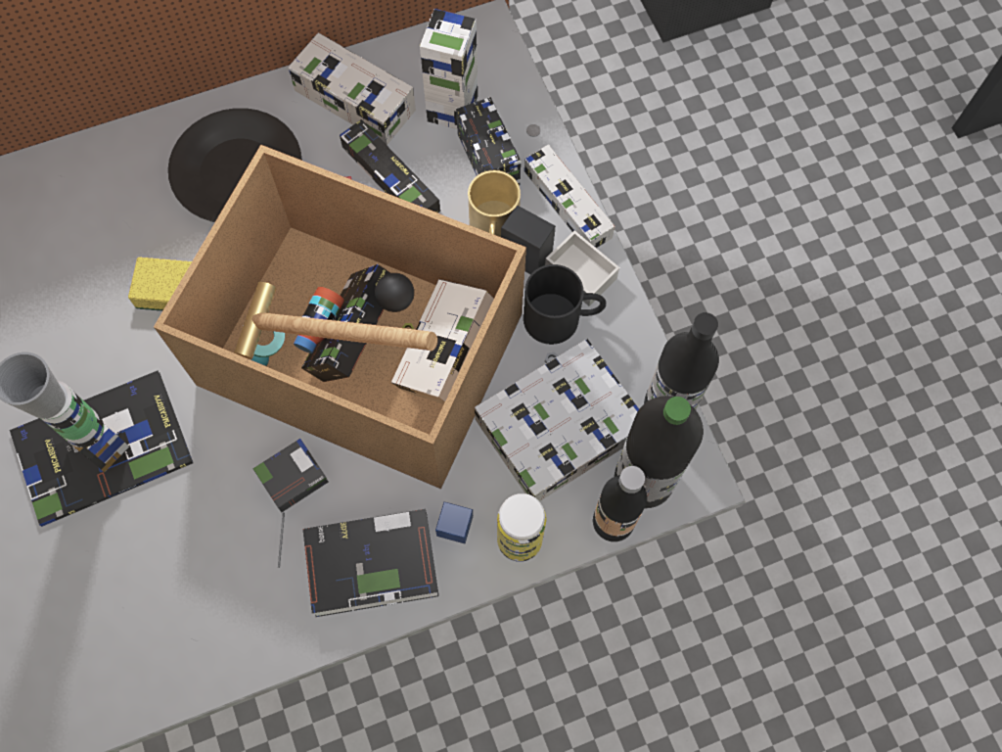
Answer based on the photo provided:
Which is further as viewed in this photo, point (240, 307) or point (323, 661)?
point (240, 307)

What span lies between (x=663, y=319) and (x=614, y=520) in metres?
1.20

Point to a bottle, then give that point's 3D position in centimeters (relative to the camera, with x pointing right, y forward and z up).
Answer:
(319, 309), at (-26.1, 158.7, 9.5)

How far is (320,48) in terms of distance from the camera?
1776 millimetres

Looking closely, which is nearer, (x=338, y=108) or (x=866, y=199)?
(x=338, y=108)

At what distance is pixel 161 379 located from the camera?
1641mm

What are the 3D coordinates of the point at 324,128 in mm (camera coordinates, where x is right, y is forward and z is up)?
(-288, 1798, 403)

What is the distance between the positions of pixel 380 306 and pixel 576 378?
11.91 inches

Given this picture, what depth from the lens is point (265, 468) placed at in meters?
1.56

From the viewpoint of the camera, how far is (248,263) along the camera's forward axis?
63.97 inches

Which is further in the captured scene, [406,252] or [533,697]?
[533,697]

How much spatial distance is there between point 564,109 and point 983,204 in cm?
105.8

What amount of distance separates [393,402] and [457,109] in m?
0.48

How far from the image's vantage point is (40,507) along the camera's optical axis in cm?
156.2

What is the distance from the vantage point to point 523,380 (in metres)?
1.58

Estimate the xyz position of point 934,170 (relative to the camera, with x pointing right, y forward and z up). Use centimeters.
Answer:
(107.5, 273.0, 50.8)

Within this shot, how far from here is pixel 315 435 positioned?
1.61m

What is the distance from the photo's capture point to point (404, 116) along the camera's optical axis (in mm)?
1784
